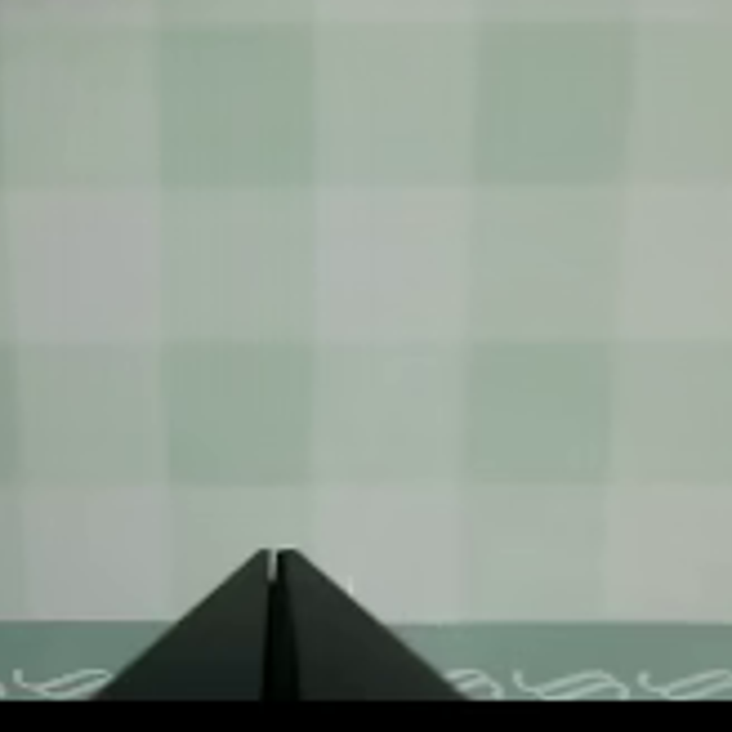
Is distance camera to the surface at column 113, row 631 smaller than 58 cm?
=> Yep.
Tell me the distance from the camera to the surface at column 618, row 368.
=> 28.8 cm.
how far is it the surface at column 207, row 484 to the surface at column 618, row 368
=> 11.7 cm.
What's the depth to the surface at column 145, row 261?
=> 27.2 cm.
